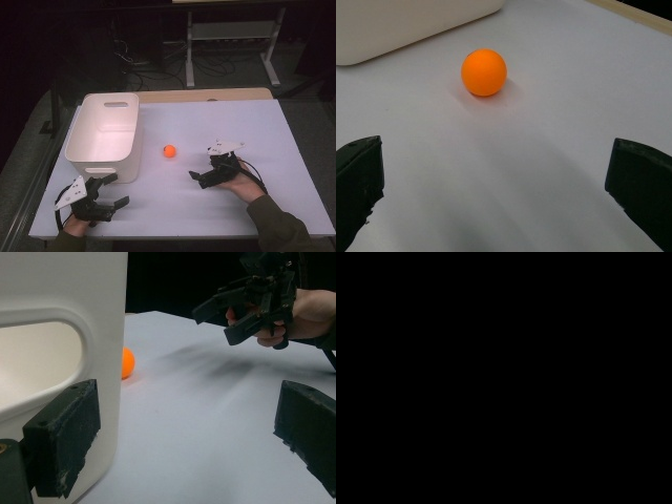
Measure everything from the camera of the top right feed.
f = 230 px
**Question:** I'm curious how wide the ball located at 483,73 is. A rough figure will do.
**Answer:** 38 millimeters

